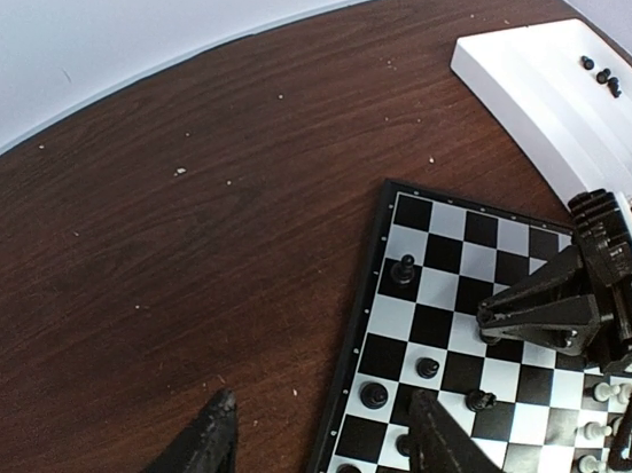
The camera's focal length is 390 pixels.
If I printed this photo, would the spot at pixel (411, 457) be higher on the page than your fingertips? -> no
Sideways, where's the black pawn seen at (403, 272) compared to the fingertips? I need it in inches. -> 2.4 inches to the right
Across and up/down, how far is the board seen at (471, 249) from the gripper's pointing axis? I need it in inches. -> 4.9 inches to the right, 2.8 inches down
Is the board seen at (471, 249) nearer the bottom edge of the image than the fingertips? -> no
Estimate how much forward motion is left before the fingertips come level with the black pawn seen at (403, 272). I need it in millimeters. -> roughly 186 millimeters
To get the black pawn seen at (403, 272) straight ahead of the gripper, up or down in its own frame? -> down
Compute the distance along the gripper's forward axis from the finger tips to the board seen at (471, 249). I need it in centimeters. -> roughly 20.6 centimeters
